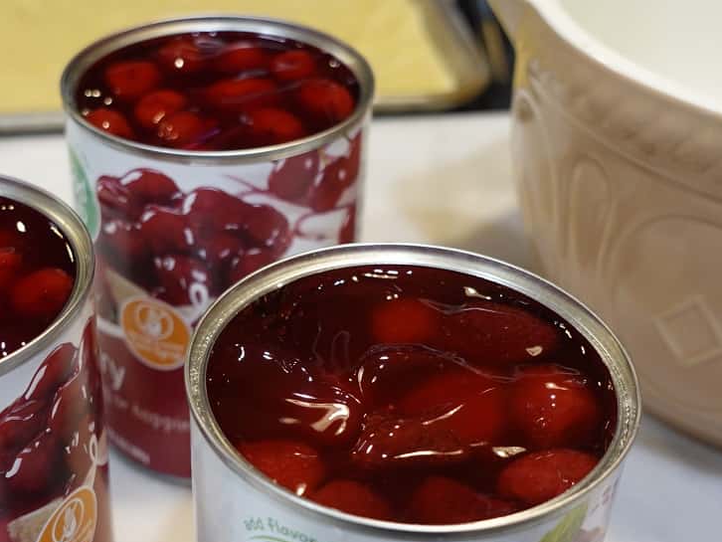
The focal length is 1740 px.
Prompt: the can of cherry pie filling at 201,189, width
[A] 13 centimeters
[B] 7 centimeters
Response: B

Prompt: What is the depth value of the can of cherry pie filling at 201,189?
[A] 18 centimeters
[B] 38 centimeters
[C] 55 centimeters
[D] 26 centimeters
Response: B

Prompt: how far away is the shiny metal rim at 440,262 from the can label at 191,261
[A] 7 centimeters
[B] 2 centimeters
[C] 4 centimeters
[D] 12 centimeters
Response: A

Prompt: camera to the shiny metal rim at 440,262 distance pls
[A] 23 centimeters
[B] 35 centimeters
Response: B

